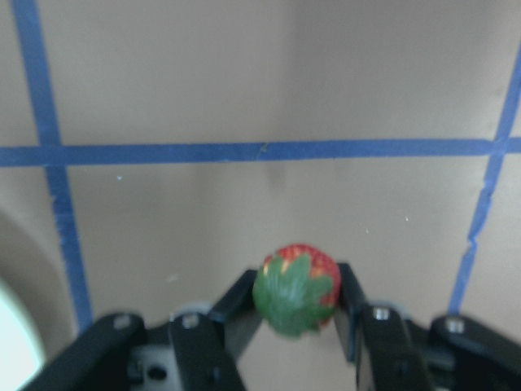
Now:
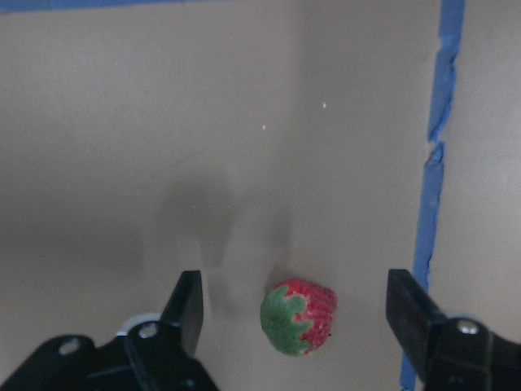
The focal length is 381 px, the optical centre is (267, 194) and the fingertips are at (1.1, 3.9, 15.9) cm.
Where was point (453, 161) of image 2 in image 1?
[481, 255]
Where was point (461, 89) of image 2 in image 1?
[493, 212]
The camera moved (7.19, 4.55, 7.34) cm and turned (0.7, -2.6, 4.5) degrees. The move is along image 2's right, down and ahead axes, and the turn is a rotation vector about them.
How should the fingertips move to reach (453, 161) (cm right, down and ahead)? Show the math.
In image 1: (481, 255)
Lens distortion: small
Corrected for the turn = (481, 255) rotated by (-0.7, 2.6, -4.5) degrees = (509, 243)
Parallax in y = 243 - 161 = 82 px
Pixels from centre = 243 - 194 = 49 px
Depth = (focal length · move down - pixels from centre · move ahead) / parallax = (381 · 4.55 - 49 · 7.34) / 82 = (1733.55 - 359.66) / 82 = 1373.89 / 82 = 16.8 cm
Right of the camera = (x - centre x) · depth / focal length = (453 - 267) · 16.8 / 381 = 8.2 cm
Down from the camera = (y - centre y) · depth / focal length = (161 - 194) · 16.8 / 381 = -1.5 cm
Offset = (right, down, depth) - fingertips = (8.2, -1.5, 16.8) - (1.1, 3.9, 15.9) = (7.1, -5.4, 0.9) cm
Between the fingers? no
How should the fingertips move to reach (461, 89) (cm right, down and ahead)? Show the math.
In image 1: (493, 212)
Lens distortion: small
Corrected for the turn = (493, 212) rotated by (-0.7, 2.6, -4.5) degrees = (518, 198)
Parallax in y = 198 - 89 = 109 px
Pixels from centre = 198 - 194 = 4 px
Depth = (focal length · move down - pixels from centre · move ahead) / parallax = (381 · 4.55 - 4 · 7.34) / 109 = (1733.55 - 29.36) / 109 = 1704.19 / 109 = 15.6 cm
Right of the camera = (x - centre x) · depth / focal length = (461 - 267) · 15.6 / 381 = 7.9 cm
Down from the camera = (y - centre y) · depth / focal length = (89 - 194) · 15.6 / 381 = -4.3 cm
Offset = (right, down, depth) - fingertips = (7.9, -4.3, 15.6) - (1.1, 3.9, 15.9) = (6.8, -8.2, -0.3) cm
Between the fingers? no
